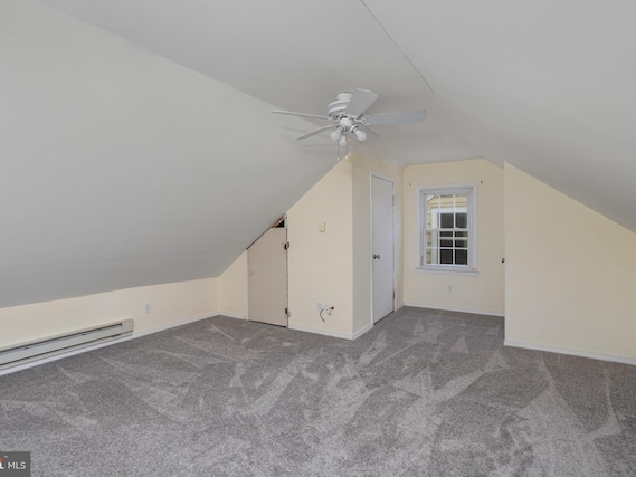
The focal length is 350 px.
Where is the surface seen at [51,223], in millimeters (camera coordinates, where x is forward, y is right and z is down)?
(2605, -2026, -110)

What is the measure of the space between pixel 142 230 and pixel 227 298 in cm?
228

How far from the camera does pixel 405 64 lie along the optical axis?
214 cm

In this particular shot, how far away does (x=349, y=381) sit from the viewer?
119 inches

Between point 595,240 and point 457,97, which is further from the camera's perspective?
point 595,240

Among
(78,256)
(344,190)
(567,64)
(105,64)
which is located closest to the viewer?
(567,64)

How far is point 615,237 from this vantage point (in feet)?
11.5

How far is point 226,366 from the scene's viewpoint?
338 cm

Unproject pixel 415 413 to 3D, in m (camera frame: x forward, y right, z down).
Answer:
(2.51, 0.69, 1.26)

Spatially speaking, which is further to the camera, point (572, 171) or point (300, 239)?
point (300, 239)

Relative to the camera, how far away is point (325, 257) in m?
4.36

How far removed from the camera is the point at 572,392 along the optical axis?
2.82 metres

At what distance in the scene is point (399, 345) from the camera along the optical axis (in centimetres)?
395

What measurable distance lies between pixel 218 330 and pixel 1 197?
294 cm

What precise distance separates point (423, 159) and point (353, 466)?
171 inches

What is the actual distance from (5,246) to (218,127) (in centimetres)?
182

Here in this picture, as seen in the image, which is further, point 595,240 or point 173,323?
point 173,323

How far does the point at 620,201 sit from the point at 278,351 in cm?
323

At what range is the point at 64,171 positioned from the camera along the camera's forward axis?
226 cm

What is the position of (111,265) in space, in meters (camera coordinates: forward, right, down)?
(3.57, -2.15, 0.28)

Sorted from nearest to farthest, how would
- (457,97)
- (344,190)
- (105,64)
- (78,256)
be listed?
(105,64), (457,97), (78,256), (344,190)

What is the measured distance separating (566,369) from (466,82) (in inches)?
116

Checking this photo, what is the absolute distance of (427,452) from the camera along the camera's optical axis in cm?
207
